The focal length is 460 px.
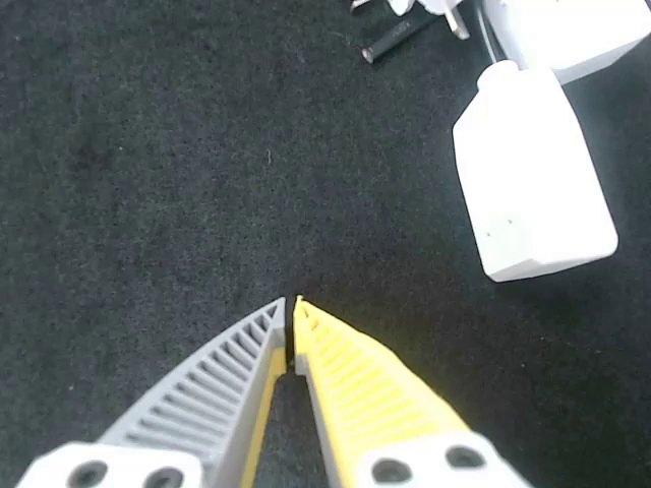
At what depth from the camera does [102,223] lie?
5.37 inches

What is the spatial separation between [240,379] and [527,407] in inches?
3.34

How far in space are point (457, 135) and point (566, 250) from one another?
0.05 meters

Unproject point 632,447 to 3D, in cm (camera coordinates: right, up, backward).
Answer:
(8.9, -5.9, -12.9)

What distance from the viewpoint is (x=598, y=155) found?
13.7 cm

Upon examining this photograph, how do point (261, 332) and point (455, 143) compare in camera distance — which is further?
point (455, 143)

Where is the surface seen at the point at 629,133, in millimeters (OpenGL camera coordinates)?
(93, 31, -137)

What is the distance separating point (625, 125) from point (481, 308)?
7.0cm

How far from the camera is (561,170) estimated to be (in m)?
0.10

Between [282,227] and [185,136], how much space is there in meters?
0.04

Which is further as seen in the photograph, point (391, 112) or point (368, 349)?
point (391, 112)

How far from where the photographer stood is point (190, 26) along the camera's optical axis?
0.14m

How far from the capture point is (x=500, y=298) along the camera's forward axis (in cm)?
13.3

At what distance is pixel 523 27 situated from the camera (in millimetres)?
123

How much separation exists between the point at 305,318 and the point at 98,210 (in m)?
0.07

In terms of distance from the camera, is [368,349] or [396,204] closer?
[368,349]

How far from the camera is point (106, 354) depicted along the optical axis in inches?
5.24

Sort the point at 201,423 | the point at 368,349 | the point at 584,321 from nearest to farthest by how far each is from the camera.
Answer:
the point at 201,423 → the point at 368,349 → the point at 584,321

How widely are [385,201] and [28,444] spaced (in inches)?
4.86

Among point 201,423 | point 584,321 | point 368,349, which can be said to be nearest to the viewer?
point 201,423

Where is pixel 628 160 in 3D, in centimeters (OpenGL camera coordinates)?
(9.2, 2.3, -13.7)

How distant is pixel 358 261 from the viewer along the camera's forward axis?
0.442 feet

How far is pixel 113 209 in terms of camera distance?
0.449ft
